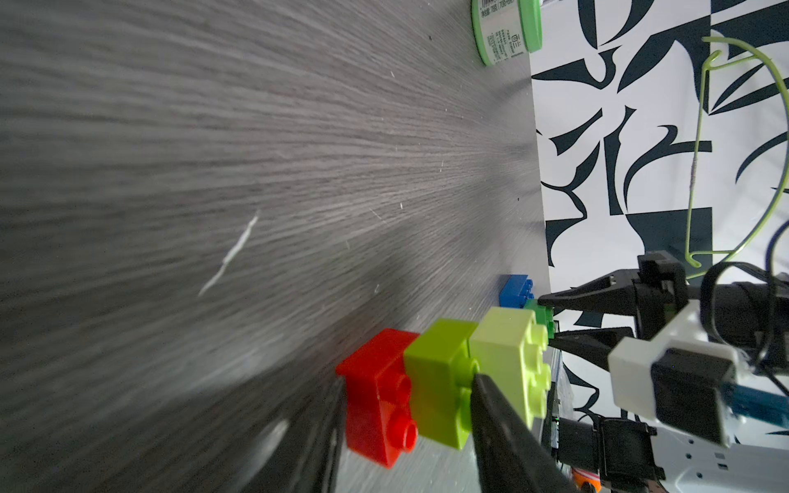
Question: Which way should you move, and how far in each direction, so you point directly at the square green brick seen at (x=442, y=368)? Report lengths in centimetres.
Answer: Right 1.4 centimetres; up 1.5 centimetres.

